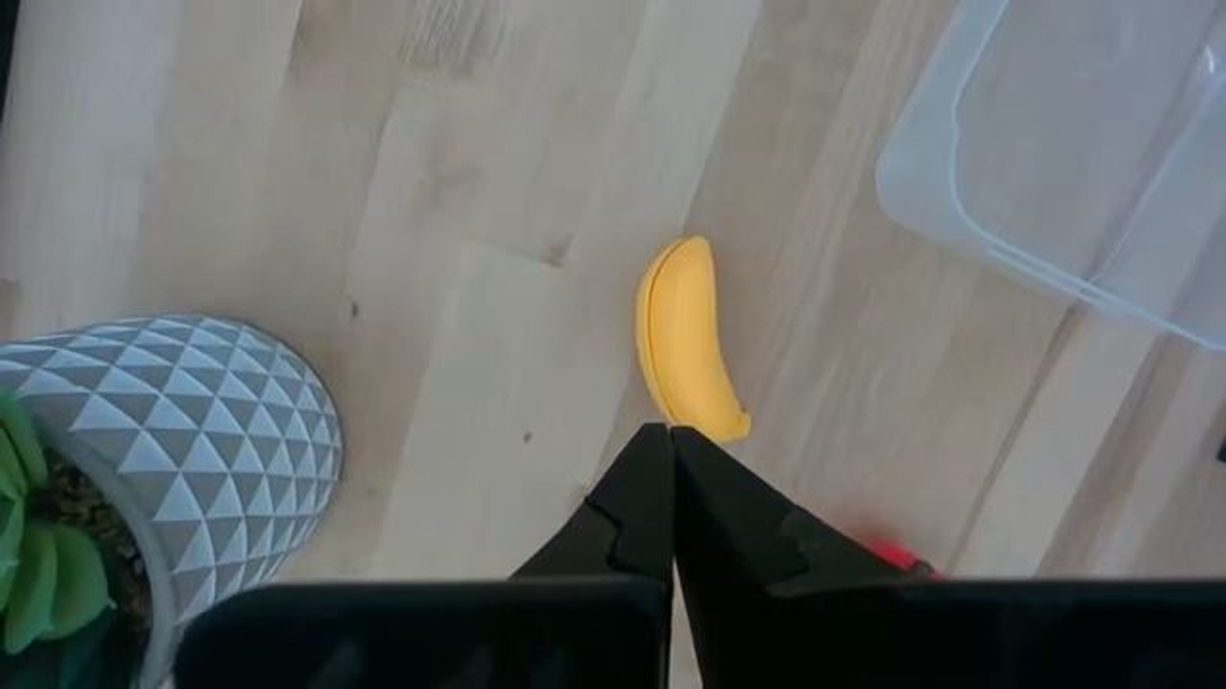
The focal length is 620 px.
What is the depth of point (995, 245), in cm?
28.3
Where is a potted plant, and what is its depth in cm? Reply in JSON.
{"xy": [135, 481], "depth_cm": 17.4}
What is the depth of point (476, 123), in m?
0.268
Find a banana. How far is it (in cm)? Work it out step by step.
Pixel: (688, 355)
Edges: (639, 355), (719, 337)
Size in the image = √((719 − 639)² + (355 − 337)²) = 82 px
Actual size ≈ 3.6 cm
Distance from the camera = focal length × actual size / size in the image = 620 × 3.6 / 82 = 27.2 cm
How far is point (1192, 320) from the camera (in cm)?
29.1
